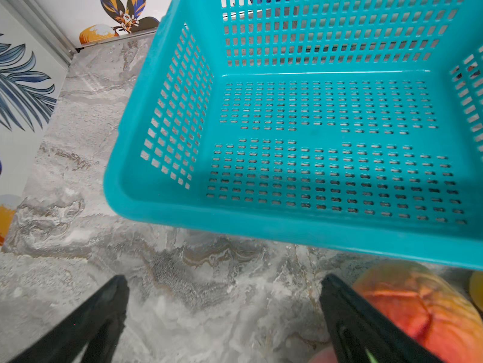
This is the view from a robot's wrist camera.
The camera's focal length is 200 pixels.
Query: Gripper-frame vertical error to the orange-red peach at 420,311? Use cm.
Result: Move 3.7 centimetres down.
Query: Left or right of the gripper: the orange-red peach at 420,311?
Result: Easy: right.
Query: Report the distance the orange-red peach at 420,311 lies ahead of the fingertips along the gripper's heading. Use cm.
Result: It's 1.1 centimetres.
